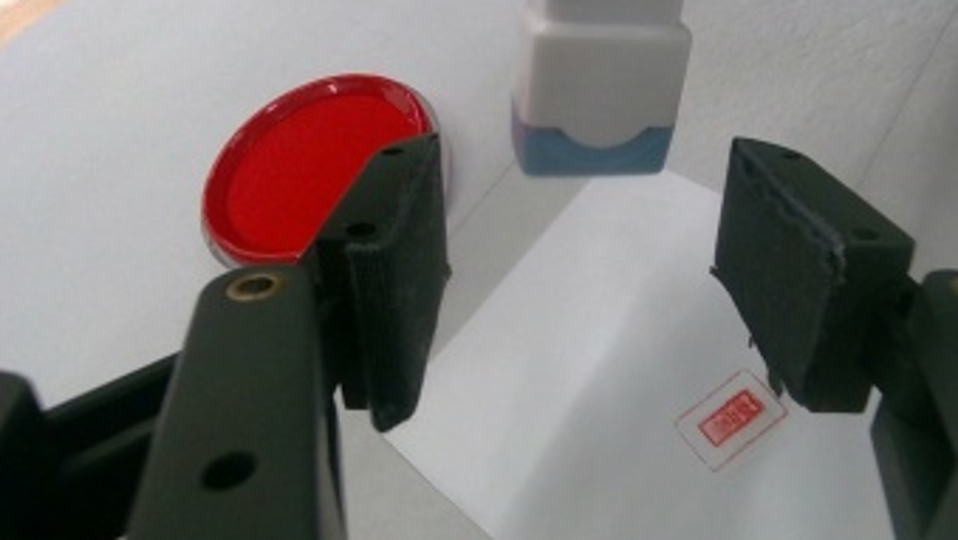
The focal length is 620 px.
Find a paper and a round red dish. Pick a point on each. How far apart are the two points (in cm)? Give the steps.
Paper: pixel (597, 366), depth ≈ 15.1 cm
Round red dish: pixel (289, 162), depth ≈ 19.7 cm
Difference across the image ≈ 11.0 cm
Depth difference = 19.7 - 15.1 = 4.6 cm
Total distance = √(difference across the image² + depth difference²) = √(11.0² + 4.6²) = 11.9 cm
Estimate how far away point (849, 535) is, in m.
0.120
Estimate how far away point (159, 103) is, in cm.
25.3
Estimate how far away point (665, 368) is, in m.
0.147
